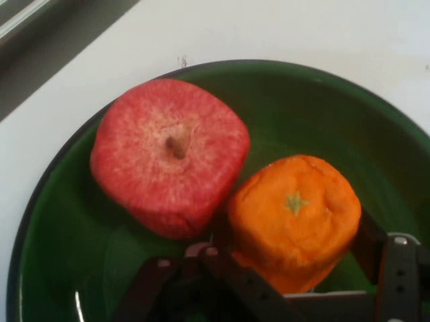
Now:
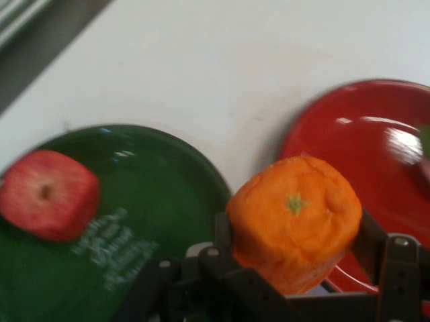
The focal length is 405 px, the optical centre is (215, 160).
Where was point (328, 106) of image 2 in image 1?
out of view
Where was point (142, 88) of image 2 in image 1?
[297, 18]
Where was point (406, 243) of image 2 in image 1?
on the gripper
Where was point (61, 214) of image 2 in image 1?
[200, 189]
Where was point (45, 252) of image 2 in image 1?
[152, 252]
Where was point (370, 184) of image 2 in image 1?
out of view
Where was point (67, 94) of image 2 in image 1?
[188, 18]
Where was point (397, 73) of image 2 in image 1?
out of view
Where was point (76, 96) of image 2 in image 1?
[200, 22]
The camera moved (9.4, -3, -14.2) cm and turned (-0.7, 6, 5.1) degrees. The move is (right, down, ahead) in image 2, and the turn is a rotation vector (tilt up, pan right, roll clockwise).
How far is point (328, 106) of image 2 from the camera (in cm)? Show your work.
Match in image 1: out of view, so can't triangulate
Depth by eye: about 41.3 cm
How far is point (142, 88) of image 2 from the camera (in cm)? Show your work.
Match in image 1: (297, 18)
Lens distortion: small
Without the rotation = (297, 18) rotated by (0.7, -6, -5.1) degrees = (241, 10)
Shift in x = 241 - 142 = 99 px
Pixels from centre = 241 - 215 = 26 px
Depth = (focal length * move right - pixels from centre * move ahead) / shift = (405 * 9.4 - 26 * (-14.2)) / 99 = (3807 - (-369.2)) / 99 = 4176.2 / 99 = 42.2 cm
